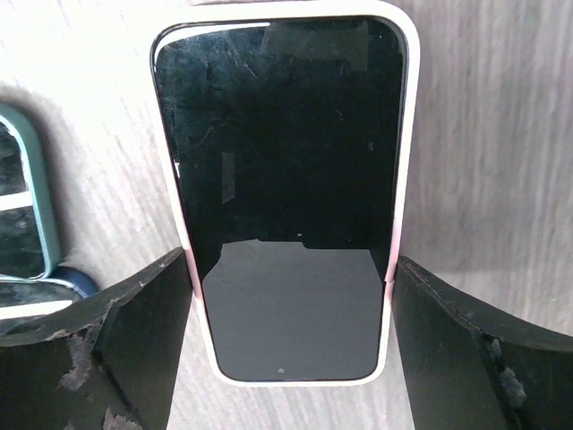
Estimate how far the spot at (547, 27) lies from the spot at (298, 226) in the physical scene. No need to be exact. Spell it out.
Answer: Four inches
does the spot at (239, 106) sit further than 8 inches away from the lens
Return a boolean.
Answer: False
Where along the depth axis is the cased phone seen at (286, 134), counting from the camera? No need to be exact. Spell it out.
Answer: Four inches
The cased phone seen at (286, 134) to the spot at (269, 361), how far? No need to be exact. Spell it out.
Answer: Four inches
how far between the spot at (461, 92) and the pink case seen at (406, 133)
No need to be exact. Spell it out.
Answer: One inch
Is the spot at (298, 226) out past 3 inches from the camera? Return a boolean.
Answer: True
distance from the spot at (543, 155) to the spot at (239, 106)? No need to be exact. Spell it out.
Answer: Four inches
